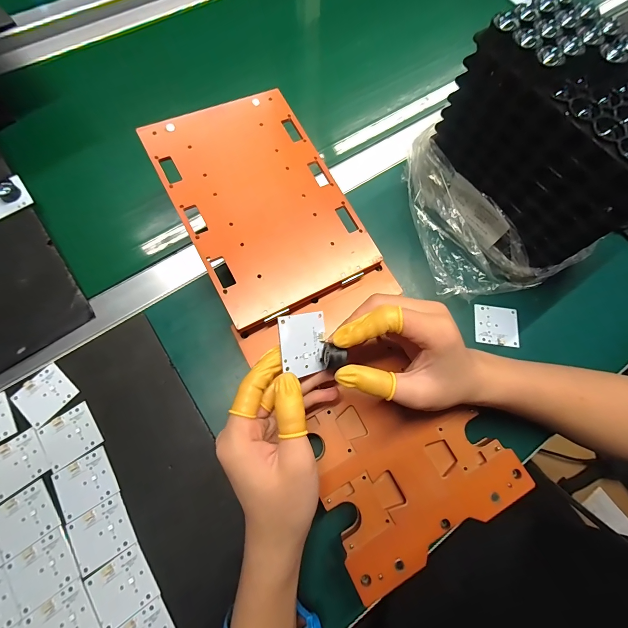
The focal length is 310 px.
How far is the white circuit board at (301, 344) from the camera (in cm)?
23.4
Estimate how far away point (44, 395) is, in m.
0.299
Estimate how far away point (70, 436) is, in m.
0.284
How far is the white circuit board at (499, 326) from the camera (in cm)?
34.2
